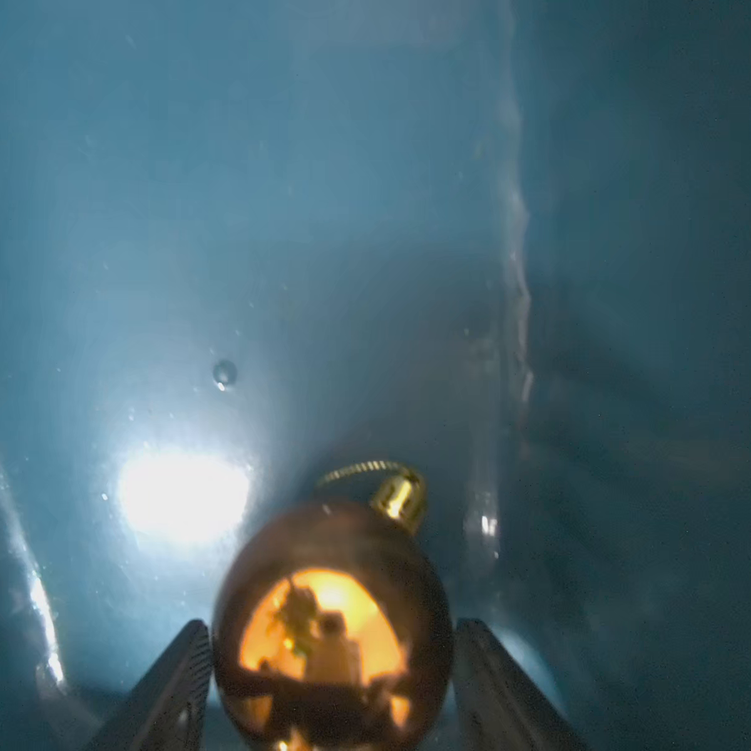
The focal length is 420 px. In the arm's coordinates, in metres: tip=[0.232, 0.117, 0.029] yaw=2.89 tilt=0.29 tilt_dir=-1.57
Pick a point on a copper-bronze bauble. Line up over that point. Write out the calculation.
Copper-bronze bauble: at (332, 552)
Going straight down, the gripper lands at: (332, 638)
Gap right in the picture ≈ 0.000 m
Gap up in the picture ≈ 0.023 m
Picture right, in the arm's axes = (cos(yaw), sin(yaw)) = (cos(2.89), sin(2.89)) = (-0.969, 0.249)
Picture up, in the arm's axes = (-sin(yaw), cos(yaw)) = (-0.249, -0.969)
Move = gap right × picture right + gap up × picture up = 0.000 × (-0.969, 0.249) + 0.023 × (-0.249, -0.969) = (-0.006, -0.022) m
New position = tip + move = (0.232, 0.117) + (-0.006, -0.022) = (0.226, 0.095) m
Length of the move = √((-0.006)² + (-0.022)²) = 0.023 m
Lined up already (within 0.02 m)? 0.023 ≥ 0.02, so no
